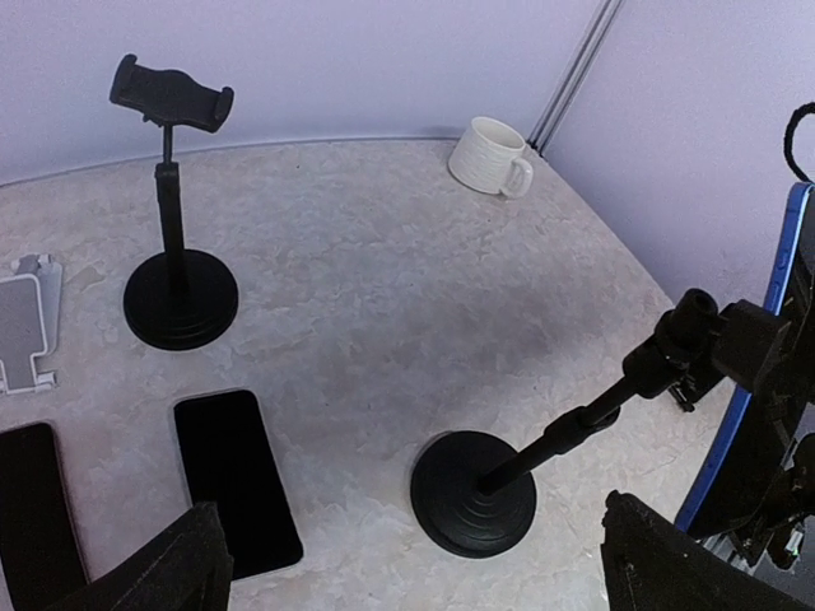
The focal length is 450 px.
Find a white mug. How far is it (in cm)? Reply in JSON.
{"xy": [488, 164], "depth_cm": 62.3}
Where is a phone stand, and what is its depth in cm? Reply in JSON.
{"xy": [182, 292], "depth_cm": 37.3}
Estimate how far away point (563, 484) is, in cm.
38.6
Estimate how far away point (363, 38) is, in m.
0.552
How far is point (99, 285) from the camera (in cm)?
36.7
